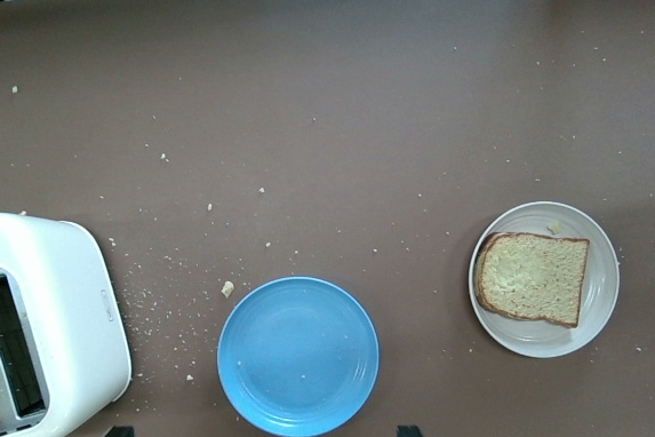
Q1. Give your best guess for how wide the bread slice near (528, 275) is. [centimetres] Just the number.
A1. 14.0

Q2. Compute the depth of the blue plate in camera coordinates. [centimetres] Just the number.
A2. 56.0

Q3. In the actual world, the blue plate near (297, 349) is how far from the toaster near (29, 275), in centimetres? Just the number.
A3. 30.9

